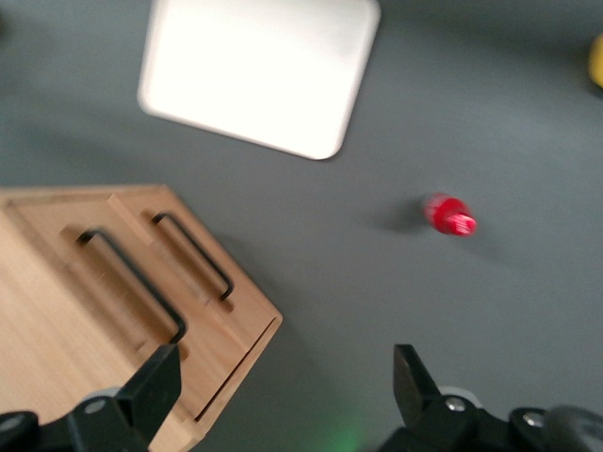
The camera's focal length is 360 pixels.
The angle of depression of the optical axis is 76 deg.
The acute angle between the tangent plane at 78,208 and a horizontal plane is 88 deg.
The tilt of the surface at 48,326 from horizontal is 1 deg.
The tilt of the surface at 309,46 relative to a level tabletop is 0 deg.
